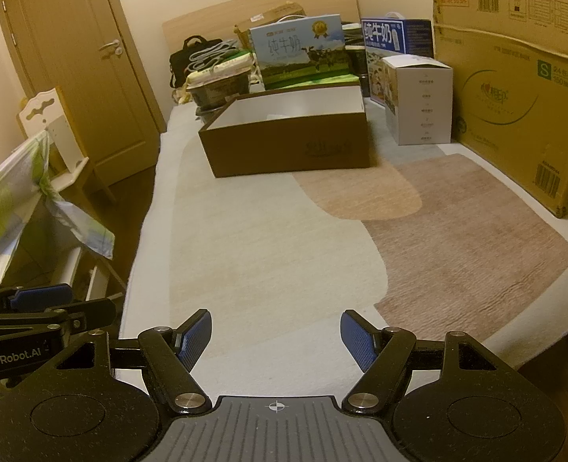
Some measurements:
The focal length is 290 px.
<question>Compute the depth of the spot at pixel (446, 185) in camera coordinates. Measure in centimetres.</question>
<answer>That's 48.0 cm.</answer>
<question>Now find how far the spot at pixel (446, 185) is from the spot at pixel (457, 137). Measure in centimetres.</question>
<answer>About 21.3 cm.</answer>
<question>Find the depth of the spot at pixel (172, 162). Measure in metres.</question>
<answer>Depth: 0.793 m.</answer>
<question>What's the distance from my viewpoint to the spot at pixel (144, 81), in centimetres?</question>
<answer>Approximately 167.7 cm.</answer>
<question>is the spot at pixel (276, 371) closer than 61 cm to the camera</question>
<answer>yes</answer>
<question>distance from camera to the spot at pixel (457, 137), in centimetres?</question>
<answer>Somewhere near 59.4 cm.</answer>
